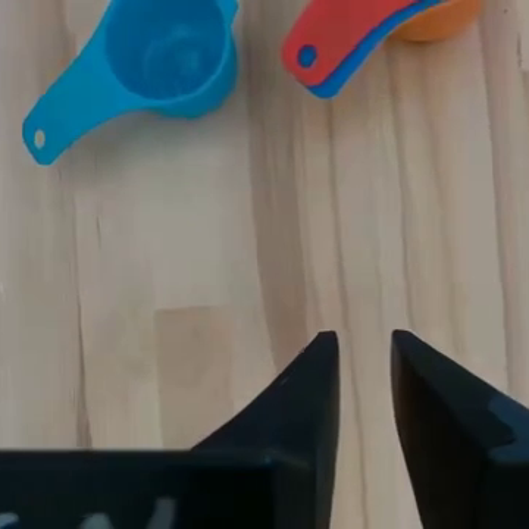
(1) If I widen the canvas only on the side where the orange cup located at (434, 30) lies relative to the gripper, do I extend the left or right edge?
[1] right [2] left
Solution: [1]
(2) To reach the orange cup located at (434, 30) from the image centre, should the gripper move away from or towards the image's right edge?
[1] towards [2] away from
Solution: [1]
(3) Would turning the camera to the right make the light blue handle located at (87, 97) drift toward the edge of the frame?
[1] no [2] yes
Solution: [2]
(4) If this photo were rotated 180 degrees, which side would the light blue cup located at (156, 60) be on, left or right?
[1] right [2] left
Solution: [1]
